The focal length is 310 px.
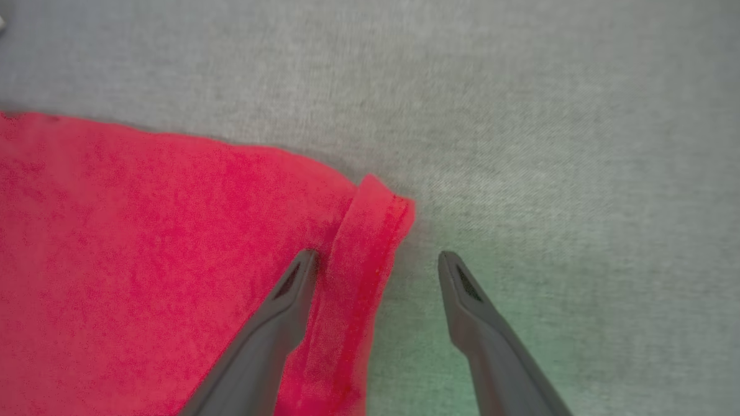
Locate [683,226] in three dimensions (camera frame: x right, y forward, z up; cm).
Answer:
(13.2, 12.2, -0.8)

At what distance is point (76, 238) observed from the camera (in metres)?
0.13

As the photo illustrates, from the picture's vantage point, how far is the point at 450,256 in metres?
0.10

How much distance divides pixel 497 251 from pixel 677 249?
0.251 ft

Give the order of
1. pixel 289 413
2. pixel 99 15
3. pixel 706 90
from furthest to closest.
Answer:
pixel 99 15 > pixel 706 90 > pixel 289 413

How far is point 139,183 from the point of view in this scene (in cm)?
13.2

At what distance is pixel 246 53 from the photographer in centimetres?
14.7

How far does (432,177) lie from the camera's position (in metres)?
0.13

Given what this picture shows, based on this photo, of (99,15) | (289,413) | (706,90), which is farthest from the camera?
(99,15)

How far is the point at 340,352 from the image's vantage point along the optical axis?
0.11 metres

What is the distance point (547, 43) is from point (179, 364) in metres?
0.21

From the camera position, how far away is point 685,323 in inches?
4.52

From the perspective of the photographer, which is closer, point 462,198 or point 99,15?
point 462,198

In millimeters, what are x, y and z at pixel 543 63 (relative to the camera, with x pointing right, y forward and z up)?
(81, 139, 68)

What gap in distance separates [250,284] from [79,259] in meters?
0.08

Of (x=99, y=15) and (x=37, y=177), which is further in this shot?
(x=99, y=15)

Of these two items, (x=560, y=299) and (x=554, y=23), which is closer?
(x=560, y=299)

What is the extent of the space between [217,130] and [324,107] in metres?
0.05

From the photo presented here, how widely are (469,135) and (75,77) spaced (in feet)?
0.66

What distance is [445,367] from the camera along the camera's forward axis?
4.54 inches

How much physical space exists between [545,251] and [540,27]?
10.8 centimetres

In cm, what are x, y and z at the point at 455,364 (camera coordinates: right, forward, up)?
(3.2, 11.5, -5.9)

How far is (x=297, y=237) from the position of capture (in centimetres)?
12.0
